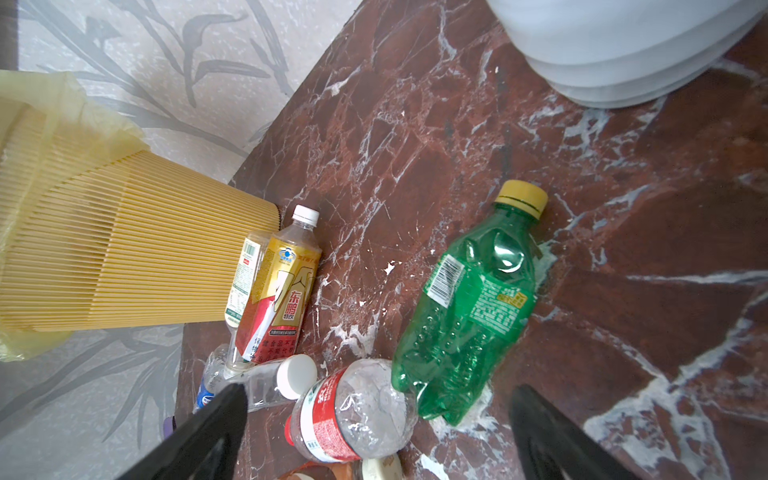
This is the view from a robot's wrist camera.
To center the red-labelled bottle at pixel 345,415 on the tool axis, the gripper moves 2cm to the left and 9cm down.
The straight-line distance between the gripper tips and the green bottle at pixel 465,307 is 11cm.
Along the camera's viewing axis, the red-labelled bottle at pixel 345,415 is 18cm out.
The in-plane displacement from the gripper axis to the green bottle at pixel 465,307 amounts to 7cm to the right and 3cm down.
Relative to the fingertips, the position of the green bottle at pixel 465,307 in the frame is higher.
